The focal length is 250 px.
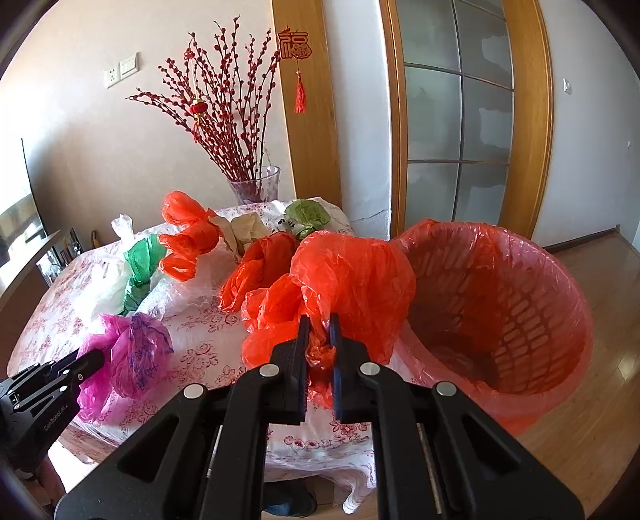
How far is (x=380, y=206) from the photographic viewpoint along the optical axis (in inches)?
36.62

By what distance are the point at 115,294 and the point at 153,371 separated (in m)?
0.146

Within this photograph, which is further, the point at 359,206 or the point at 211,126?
the point at 359,206

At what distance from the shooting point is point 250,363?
113 mm

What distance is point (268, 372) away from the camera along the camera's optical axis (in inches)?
2.92

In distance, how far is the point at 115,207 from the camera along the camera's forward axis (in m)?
0.772

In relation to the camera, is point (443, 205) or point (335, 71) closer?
point (335, 71)

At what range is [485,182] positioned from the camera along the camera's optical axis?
120.5 centimetres

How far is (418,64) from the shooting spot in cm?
82.6

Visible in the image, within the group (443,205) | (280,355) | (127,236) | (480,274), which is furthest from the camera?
(443,205)

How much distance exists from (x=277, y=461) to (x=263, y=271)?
17.2 cm

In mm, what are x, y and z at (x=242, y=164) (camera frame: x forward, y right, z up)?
(528, -179, 224)

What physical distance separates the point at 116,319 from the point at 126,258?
5.64 inches

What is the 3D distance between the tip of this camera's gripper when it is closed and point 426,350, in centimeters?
10.0

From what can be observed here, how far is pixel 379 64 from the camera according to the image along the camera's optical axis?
0.614 m

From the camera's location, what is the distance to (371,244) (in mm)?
129

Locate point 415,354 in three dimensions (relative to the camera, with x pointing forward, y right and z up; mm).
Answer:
(171, 75, -73)

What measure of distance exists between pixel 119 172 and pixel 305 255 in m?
1.030

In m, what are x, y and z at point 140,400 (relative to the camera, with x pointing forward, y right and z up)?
(0.151, -0.161, -0.127)

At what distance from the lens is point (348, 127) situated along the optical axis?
2.449 feet

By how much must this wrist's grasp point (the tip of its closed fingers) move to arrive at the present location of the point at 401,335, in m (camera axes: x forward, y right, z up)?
(0.058, 0.066, -0.025)

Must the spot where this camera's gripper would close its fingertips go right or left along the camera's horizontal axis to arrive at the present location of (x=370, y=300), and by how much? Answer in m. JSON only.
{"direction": "right", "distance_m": 0.025}

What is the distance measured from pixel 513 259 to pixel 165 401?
46.3 centimetres

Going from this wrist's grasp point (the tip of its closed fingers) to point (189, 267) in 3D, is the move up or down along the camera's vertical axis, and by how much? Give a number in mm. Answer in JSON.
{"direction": "up", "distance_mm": 30}

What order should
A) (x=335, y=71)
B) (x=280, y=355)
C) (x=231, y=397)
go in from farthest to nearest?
(x=335, y=71) > (x=280, y=355) > (x=231, y=397)

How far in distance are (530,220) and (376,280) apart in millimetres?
1556

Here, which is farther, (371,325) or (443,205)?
(443,205)
